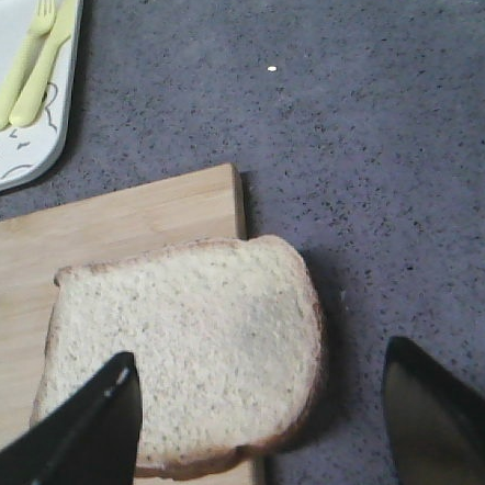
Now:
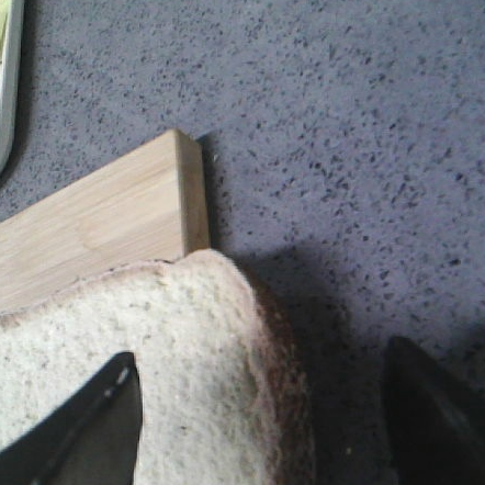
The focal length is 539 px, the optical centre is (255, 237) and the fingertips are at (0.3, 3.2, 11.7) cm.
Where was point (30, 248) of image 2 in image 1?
[97, 225]
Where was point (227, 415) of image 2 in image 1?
[284, 327]
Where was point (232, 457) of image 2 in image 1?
[287, 348]
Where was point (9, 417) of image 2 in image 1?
[101, 331]
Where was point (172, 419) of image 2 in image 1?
[244, 329]
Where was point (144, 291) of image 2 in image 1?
[223, 256]
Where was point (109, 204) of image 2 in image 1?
[173, 204]
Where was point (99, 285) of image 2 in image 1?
[185, 250]
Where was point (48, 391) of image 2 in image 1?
[140, 313]
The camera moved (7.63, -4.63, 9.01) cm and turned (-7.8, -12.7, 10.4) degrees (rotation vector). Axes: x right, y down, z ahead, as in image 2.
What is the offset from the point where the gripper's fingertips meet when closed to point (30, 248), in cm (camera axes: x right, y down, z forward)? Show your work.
In image 1: (97, 225)
Lens distortion: small
With the camera's turn undone = (97, 225) rotated by (7.8, 12.7, -10.4) degrees = (213, 170)
Disparity in x = 213 - 30 = 183 px
Pixels from centre = 213 - 255 = -42 px
Depth = (focal length * move right - pixels from centre * move ahead) / disparity = (539 * 7.63 - (-42) * 9.01) / 183 = (4112.57 - (-378.42)) / 183 = 4490.99 / 183 = 24.5 cm
Right of the camera = (x - centre x) * depth / focal length = (30 - 255) * 24.5 / 539 = -10.2 cm
Down from the camera = (y - centre y) * depth / focal length = (248 - 237) * 24.5 / 539 = 0.5 cm
Offset = (right, down, depth) - fingertips = (-10.2, 0.5, 24.5) - (0.3, 3.2, 11.7) = (-10.5, -2.7, 12.8) cm
Between the fingers? no
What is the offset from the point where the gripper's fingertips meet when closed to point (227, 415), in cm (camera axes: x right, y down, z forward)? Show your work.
In image 1: (284, 327)
Lens distortion: small
With the camera's turn undone = (284, 327) rotated by (7.8, 12.7, -10.4) degrees = (415, 237)
Disparity in x = 415 - 227 = 188 px
Pixels from centre = 415 - 255 = 160 px
Depth = (focal length * move right - pixels from centre * move ahead) / disparity = (539 * 7.63 - 160 * 9.01) / 188 = (4112.57 - 1441.6) / 188 = 2670.97 / 188 = 14.2 cm
Right of the camera = (x - centre x) * depth / focal length = (227 - 255) * 14.2 / 539 = -0.7 cm
Down from the camera = (y - centre y) * depth / focal length = (415 - 237) * 14.2 / 539 = 4.7 cm
Offset = (right, down, depth) - fingertips = (-0.7, 4.7, 14.2) - (0.3, 3.2, 11.7) = (-1.0, 1.5, 2.5) cm
Between the fingers? no
